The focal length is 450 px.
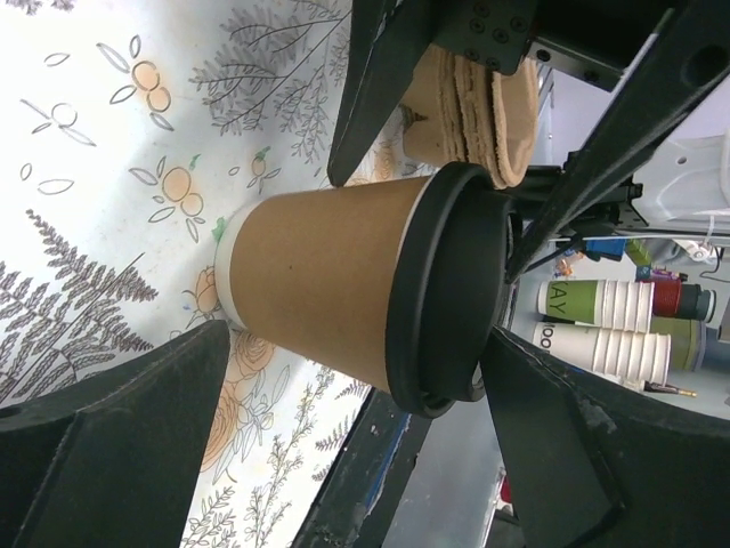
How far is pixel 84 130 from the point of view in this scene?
134mm

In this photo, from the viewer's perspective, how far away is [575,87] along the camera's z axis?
677 mm

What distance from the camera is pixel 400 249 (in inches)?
5.01

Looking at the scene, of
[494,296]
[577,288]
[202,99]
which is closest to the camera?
[494,296]

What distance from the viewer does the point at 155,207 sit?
0.517 ft

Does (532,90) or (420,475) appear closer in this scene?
(532,90)

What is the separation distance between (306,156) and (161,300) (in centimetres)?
10.2

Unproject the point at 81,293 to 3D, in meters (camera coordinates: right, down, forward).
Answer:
(-0.086, 0.005, 0.140)

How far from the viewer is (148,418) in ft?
0.307

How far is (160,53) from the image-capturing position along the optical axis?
151mm

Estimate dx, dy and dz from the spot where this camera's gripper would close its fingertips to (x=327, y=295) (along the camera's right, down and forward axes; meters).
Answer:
(-0.008, -0.013, -0.006)

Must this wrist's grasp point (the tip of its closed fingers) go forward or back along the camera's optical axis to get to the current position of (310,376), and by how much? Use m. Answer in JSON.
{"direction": "forward", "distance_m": 0.100}

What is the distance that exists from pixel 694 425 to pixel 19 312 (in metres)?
0.158

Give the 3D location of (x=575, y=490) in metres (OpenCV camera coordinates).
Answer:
(0.041, 0.039, 0.082)

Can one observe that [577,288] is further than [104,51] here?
Yes

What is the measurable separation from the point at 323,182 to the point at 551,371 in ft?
0.547

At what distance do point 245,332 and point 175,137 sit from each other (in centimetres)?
8.8

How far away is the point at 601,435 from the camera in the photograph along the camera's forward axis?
0.074 metres

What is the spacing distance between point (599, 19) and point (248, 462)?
9.33 inches

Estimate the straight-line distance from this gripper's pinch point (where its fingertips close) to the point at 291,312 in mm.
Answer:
23

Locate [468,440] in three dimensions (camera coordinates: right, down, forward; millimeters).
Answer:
(138, 199, 548)

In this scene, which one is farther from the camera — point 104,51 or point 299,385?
point 299,385

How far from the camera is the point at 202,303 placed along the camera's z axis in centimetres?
18.0

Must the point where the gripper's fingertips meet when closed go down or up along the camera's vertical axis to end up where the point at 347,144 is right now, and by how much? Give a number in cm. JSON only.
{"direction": "up", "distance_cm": 6.7}

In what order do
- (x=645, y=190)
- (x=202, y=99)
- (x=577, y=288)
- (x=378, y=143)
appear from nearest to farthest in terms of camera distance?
(x=202, y=99) < (x=378, y=143) < (x=645, y=190) < (x=577, y=288)

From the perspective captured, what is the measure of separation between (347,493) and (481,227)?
242mm

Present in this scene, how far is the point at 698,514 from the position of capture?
57 mm
